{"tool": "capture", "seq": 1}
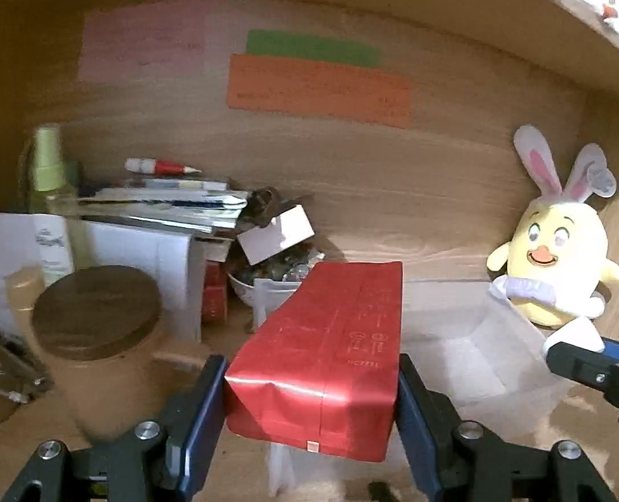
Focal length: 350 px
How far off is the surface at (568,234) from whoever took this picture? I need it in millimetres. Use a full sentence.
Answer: The depth of the surface at (568,234) is 355 millimetres.
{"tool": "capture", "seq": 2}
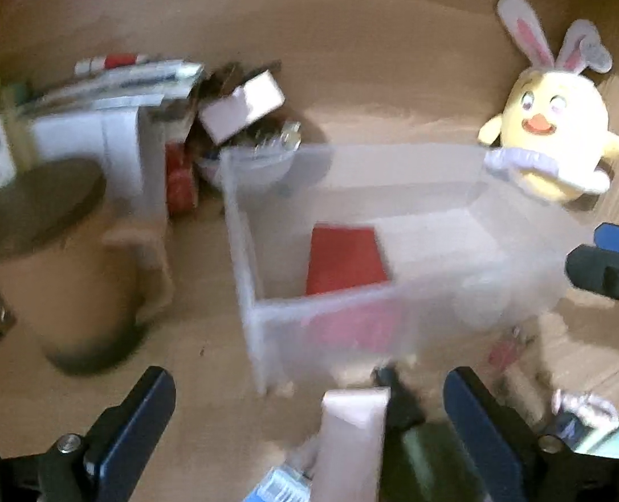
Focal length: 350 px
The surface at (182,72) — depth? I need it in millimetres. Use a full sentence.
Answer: Along the camera's viewing axis, the surface at (182,72) is 228 millimetres out.
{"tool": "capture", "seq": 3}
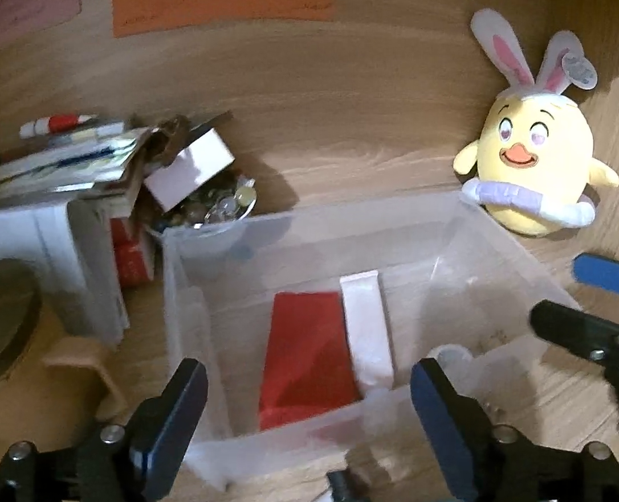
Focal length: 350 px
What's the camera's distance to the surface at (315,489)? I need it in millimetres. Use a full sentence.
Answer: From where the picture was taken, the surface at (315,489) is about 171 millimetres away.
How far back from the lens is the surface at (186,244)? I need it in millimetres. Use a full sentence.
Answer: Looking through the camera, the surface at (186,244) is about 240 millimetres away.
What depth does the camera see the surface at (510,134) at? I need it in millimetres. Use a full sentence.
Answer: Relative to the camera, the surface at (510,134) sits at a depth of 333 millimetres.
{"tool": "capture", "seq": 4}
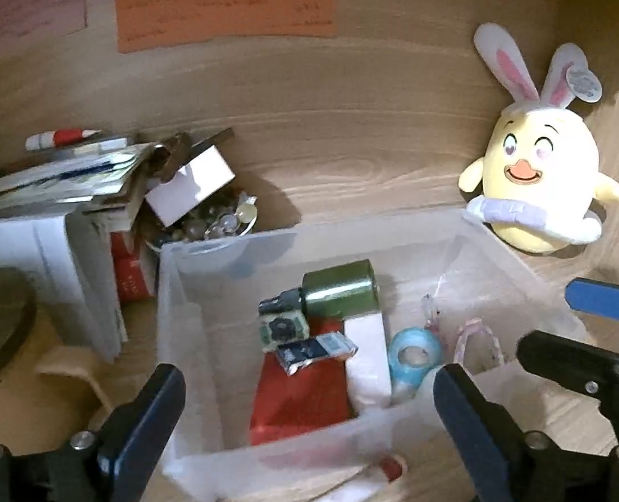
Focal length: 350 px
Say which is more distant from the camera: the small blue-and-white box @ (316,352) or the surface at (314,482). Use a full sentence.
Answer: When the small blue-and-white box @ (316,352) and the surface at (314,482) are compared by camera distance, the farther is the small blue-and-white box @ (316,352).
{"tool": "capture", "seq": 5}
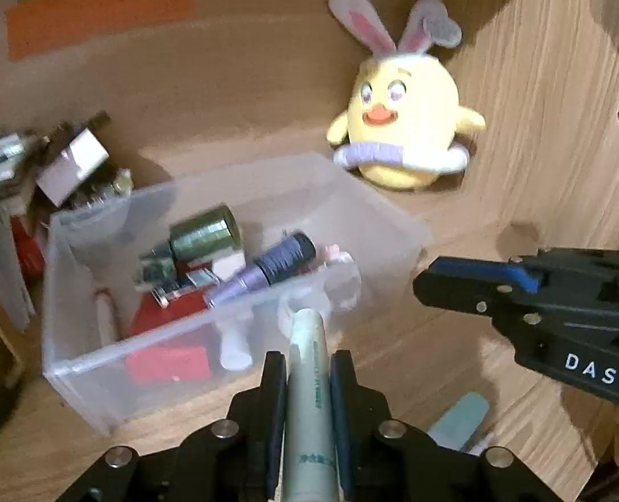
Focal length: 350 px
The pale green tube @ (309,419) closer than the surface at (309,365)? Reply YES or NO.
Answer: YES.
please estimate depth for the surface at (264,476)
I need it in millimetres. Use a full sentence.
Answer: From the lens, the surface at (264,476) is about 63 millimetres away.
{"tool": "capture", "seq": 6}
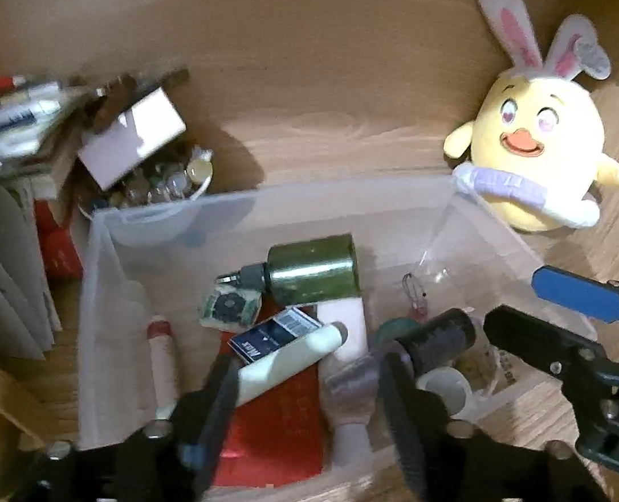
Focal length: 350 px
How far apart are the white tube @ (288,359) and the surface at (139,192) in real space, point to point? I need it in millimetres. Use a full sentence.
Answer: From the white tube @ (288,359) to the surface at (139,192) it is 146 millimetres.
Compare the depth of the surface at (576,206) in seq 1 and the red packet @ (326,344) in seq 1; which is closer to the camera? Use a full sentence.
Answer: When the surface at (576,206) in seq 1 and the red packet @ (326,344) in seq 1 are compared by distance to the camera, the closer is the red packet @ (326,344) in seq 1.
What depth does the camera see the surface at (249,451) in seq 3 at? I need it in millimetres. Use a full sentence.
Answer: The camera is separated from the surface at (249,451) in seq 3 by 133 millimetres.
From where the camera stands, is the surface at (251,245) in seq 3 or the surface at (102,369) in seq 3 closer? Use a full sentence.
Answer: Of the surface at (251,245) in seq 3 and the surface at (102,369) in seq 3, the one in front from the camera's view is the surface at (102,369) in seq 3.
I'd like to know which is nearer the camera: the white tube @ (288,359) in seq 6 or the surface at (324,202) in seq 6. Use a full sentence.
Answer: In the comparison between the white tube @ (288,359) in seq 6 and the surface at (324,202) in seq 6, the closer to the camera is the white tube @ (288,359) in seq 6.
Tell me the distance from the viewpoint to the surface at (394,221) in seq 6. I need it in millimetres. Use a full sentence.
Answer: The surface at (394,221) in seq 6 has a depth from the camera of 258 millimetres.
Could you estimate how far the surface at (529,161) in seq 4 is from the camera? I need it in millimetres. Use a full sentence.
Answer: The depth of the surface at (529,161) in seq 4 is 315 millimetres.
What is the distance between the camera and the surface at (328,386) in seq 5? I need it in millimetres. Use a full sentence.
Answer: The scene depth at the surface at (328,386) in seq 5 is 105 millimetres.
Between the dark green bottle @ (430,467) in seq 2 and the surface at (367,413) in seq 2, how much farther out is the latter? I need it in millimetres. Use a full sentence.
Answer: The depth gap between the dark green bottle @ (430,467) in seq 2 and the farther surface at (367,413) in seq 2 is 25 millimetres.
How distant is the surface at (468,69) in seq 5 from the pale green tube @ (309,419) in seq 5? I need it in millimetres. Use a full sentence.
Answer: The 3D distance between the pale green tube @ (309,419) in seq 5 and the surface at (468,69) in seq 5 comes to 467 millimetres.
